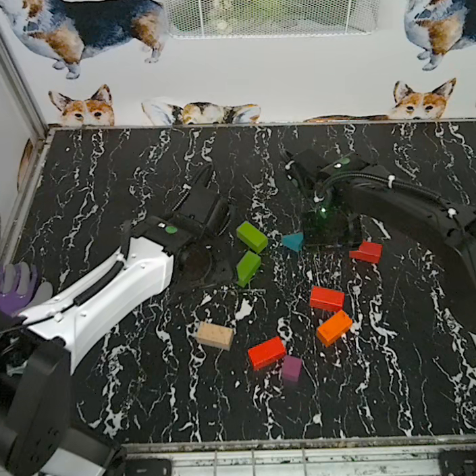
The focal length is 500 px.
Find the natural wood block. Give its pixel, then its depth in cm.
(217, 336), 87.7 cm
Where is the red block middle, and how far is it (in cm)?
(323, 299), 92.3 cm
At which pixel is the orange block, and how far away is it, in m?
(335, 328), 0.888 m
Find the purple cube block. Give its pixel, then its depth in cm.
(293, 366), 86.2 cm
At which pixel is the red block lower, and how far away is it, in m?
(263, 355), 0.856 m
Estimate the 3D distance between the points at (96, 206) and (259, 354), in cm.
48.9
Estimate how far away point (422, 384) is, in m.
0.852
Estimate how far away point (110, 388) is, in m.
0.850
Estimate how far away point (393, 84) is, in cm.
120.7
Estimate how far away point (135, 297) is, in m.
0.558
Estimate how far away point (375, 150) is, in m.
1.193
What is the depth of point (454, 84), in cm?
121.3
